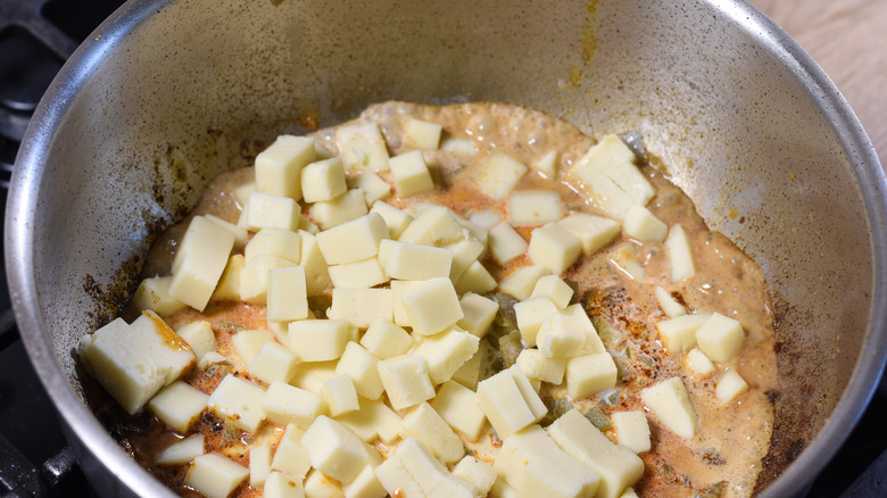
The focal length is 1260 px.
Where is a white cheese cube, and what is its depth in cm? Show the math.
Location: (135, 358)
Endpoints: (84, 362), (193, 354)
Size in pixels = √((193 − 84)² + (362 − 354)²) = 109 px
True size ≈ 3.0 cm
Distance from the camera = focal length × true size ÷ size in pixels = 1260 × 3.0 ÷ 109 = 34.7 cm
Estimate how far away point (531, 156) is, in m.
0.420
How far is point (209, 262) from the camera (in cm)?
36.8
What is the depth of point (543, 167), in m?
0.413
